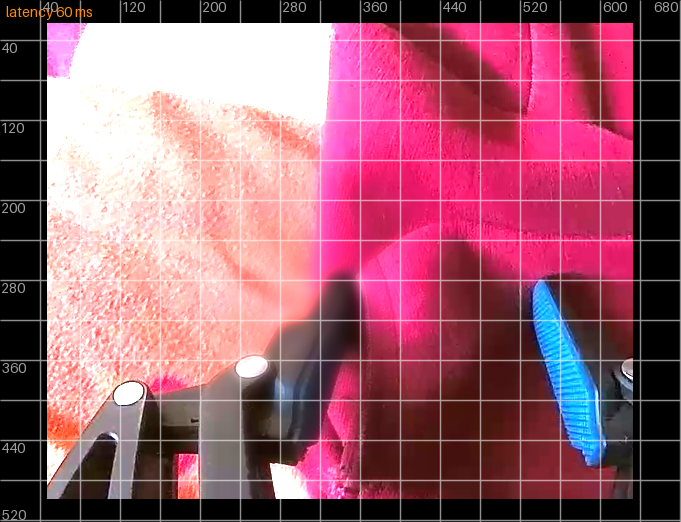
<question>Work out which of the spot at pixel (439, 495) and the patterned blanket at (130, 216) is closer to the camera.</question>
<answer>The spot at pixel (439, 495)</answer>
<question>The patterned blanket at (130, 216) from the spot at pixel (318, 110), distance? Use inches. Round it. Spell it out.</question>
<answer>Three inches</answer>
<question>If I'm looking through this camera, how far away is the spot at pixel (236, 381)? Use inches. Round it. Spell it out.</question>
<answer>Three inches</answer>
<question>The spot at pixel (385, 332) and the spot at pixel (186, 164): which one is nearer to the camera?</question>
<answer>The spot at pixel (385, 332)</answer>
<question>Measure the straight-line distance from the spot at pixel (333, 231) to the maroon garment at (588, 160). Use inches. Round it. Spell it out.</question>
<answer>Three inches</answer>
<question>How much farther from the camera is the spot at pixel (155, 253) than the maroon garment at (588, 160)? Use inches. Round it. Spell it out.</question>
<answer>Two inches</answer>
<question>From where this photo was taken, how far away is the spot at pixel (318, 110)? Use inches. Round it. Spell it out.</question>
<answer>Six inches</answer>
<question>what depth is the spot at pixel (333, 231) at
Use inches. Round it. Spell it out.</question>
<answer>Five inches</answer>
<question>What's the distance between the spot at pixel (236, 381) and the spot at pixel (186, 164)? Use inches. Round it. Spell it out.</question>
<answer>Four inches</answer>
